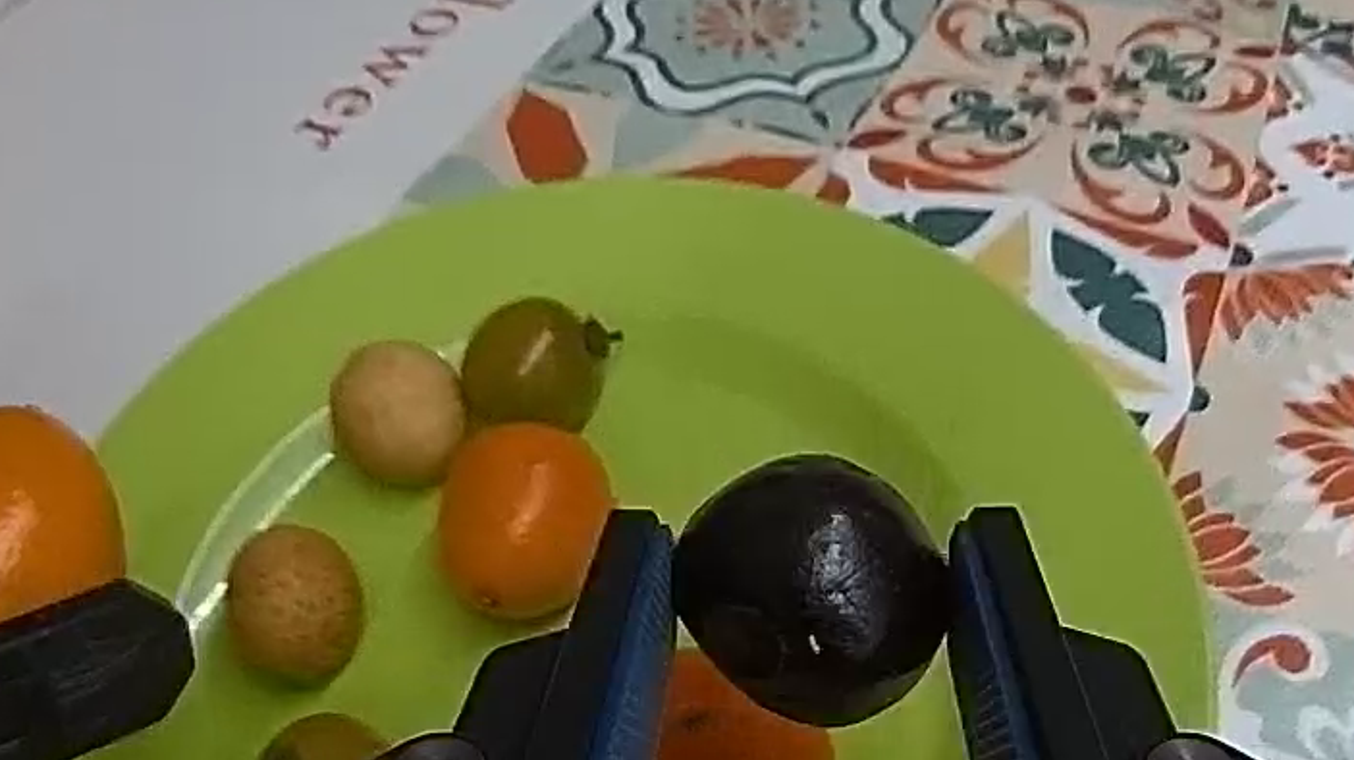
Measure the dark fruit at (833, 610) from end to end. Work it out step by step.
Actual size ≈ 2.8 cm
Endpoints: (725, 483), (907, 696)
Size in the image = √((907 − 725)² + (696 − 483)²) = 280 px
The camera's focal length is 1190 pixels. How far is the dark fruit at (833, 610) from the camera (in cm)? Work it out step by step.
Depth = focal length × actual size ÷ size in the image = 1190 × 2.8 ÷ 280 = 11.9 cm
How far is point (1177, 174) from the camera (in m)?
0.280
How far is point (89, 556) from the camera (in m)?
0.114
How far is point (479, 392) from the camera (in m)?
0.216
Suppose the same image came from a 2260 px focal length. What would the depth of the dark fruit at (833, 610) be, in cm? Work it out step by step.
Depth = focal length × actual size ÷ size in the image = 2260 × 2.8 ÷ 280 = 22.6 cm
